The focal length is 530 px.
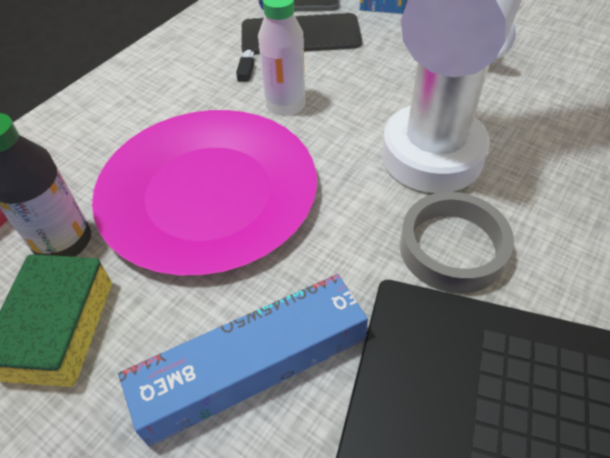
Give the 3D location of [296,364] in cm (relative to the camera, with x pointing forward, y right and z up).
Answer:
(39.9, -0.6, -10.2)

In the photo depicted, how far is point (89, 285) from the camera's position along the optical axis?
42.5cm

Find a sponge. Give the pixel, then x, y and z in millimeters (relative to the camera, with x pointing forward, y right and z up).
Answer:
[46, 322], at (405, -196, -71)

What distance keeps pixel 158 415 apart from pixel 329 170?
292 millimetres

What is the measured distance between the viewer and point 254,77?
64.8 centimetres

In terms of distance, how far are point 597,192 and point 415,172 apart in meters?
0.182

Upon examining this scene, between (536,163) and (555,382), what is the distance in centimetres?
24.4

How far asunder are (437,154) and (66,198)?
1.104 feet

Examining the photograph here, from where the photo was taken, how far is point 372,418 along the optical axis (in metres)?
0.378

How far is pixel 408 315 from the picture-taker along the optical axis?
428mm

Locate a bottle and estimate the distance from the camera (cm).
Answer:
(29, 188), 41.4 cm

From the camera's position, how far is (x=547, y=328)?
0.418 metres

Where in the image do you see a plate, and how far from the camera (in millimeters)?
[204,192], 528 millimeters

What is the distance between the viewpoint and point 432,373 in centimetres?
39.8

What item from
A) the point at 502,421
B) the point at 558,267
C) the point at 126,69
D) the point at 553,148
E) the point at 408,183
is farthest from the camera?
the point at 126,69

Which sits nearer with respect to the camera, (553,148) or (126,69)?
(553,148)

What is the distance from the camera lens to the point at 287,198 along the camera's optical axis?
0.511 metres

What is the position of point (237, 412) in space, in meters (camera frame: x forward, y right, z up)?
(0.396, -0.050, -0.136)

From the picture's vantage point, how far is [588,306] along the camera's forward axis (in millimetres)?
443

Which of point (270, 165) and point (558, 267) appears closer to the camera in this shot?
point (558, 267)
